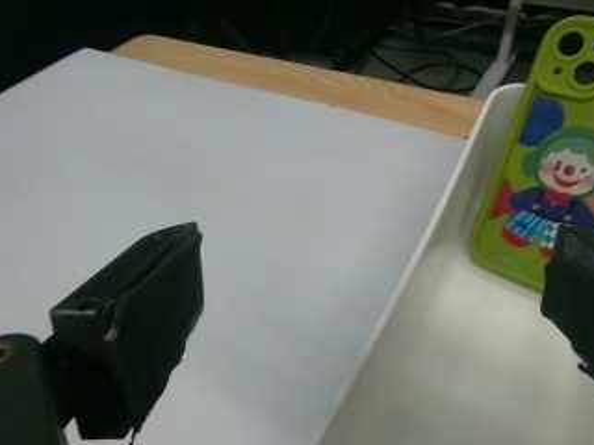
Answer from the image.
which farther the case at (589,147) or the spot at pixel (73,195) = the spot at pixel (73,195)
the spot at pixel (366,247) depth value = 29cm
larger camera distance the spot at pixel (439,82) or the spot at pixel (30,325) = the spot at pixel (439,82)
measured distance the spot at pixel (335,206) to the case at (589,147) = 17cm
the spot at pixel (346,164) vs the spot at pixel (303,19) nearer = the spot at pixel (346,164)
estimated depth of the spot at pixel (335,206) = 32cm
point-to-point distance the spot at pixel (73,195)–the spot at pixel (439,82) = 149cm
